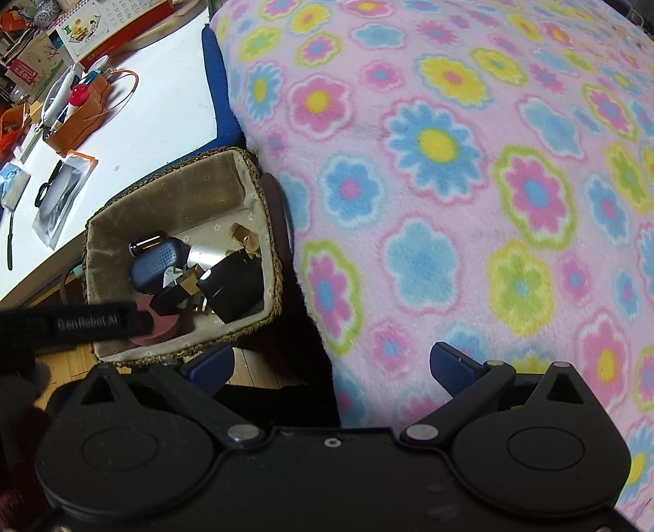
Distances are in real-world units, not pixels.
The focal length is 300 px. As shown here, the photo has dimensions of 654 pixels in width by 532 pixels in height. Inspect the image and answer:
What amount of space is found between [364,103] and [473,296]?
0.513ft

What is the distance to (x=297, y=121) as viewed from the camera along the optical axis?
0.227 meters

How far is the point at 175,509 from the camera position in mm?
33

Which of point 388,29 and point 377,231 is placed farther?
point 388,29

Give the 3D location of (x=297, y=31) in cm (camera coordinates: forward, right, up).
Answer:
(25.4, -4.0, 26.2)

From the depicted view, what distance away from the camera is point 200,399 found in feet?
0.223

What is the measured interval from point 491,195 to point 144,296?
36.2cm

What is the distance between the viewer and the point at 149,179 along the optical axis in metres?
0.278

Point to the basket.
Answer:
(261, 196)

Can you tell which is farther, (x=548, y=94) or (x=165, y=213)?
(x=165, y=213)

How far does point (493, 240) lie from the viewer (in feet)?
0.559

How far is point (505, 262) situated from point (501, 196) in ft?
0.145

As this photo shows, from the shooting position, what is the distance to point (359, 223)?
7.77 inches

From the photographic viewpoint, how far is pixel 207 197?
0.318 metres

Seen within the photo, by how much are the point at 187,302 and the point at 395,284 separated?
25.1 centimetres

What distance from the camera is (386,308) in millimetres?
184

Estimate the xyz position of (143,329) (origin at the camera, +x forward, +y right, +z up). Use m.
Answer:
(0.132, -0.098, -0.029)

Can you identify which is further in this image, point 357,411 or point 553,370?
point 357,411

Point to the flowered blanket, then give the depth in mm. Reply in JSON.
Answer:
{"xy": [469, 163], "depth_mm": 181}
